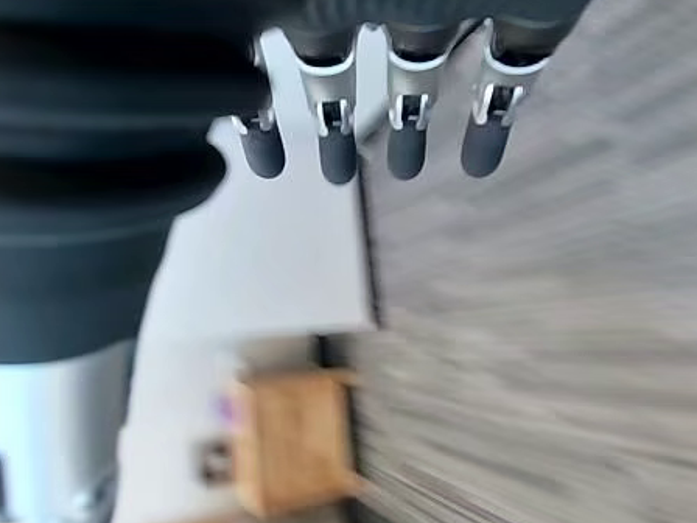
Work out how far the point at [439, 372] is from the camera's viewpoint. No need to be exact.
127 centimetres.
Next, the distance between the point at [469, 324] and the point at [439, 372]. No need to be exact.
19 centimetres.
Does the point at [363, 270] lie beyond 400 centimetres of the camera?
Nope.
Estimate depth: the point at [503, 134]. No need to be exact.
17 centimetres.
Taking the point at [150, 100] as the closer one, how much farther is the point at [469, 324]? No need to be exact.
108 centimetres.
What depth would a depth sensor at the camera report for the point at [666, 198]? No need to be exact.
73 centimetres.
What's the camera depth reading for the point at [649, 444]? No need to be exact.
77 centimetres.
